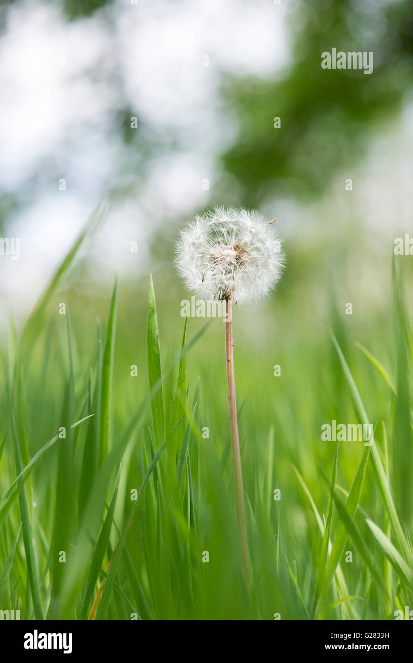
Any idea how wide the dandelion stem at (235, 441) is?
The width of the dandelion stem at (235, 441) is 0.003 m.

